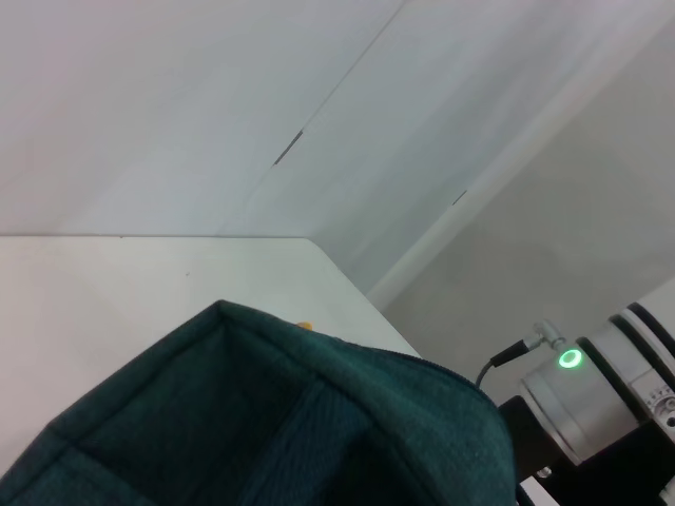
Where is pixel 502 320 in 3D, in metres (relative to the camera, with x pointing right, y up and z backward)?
(0.437, -0.166, -1.639)

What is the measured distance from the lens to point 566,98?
1.325 meters

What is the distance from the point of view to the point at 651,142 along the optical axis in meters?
1.504

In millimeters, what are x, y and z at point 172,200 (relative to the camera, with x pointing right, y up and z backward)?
(-139, 49, -568)

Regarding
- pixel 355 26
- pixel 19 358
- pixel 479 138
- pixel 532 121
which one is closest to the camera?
pixel 19 358

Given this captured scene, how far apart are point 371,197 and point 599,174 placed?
0.847 meters

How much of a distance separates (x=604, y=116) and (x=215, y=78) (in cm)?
130.8

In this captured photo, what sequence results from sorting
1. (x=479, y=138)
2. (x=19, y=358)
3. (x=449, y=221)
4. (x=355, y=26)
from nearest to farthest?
(x=19, y=358)
(x=355, y=26)
(x=479, y=138)
(x=449, y=221)

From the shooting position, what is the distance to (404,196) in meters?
1.055

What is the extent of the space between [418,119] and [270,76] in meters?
0.345

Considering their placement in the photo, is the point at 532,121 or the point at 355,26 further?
the point at 532,121

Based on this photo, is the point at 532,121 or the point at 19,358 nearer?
the point at 19,358

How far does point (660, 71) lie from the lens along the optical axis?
1.490 meters

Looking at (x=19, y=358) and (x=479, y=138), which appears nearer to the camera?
(x=19, y=358)

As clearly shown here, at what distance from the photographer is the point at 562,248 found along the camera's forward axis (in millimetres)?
1583

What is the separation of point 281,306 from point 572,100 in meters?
0.973

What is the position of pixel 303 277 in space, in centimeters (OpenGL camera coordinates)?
(-3.4, -2.7, -78.4)

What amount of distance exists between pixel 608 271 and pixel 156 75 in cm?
136.8

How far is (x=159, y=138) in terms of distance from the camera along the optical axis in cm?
48.5

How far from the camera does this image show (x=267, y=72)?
0.513m

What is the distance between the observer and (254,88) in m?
0.517

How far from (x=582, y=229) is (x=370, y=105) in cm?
104.3

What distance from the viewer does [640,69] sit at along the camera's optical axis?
58.09 inches
